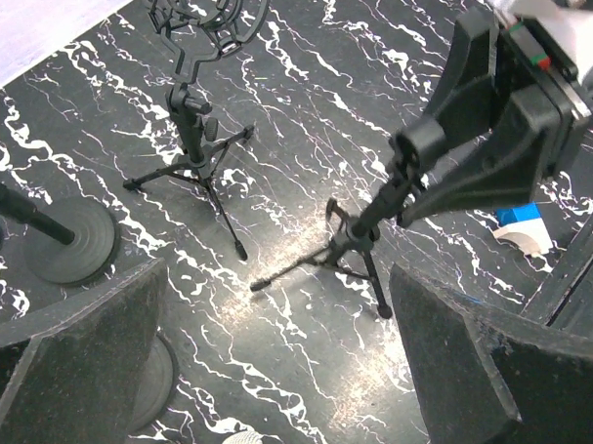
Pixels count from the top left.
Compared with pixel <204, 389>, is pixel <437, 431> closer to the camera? Yes
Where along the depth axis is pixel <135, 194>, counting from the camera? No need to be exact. 0.48 metres
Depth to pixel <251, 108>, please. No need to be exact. 0.53 metres
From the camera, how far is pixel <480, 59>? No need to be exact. 0.22 metres
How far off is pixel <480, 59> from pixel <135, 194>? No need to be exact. 0.41 metres
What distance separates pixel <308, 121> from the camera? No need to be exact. 0.53 metres
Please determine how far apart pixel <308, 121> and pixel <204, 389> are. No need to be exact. 0.37 metres
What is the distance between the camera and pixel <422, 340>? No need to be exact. 0.12 metres
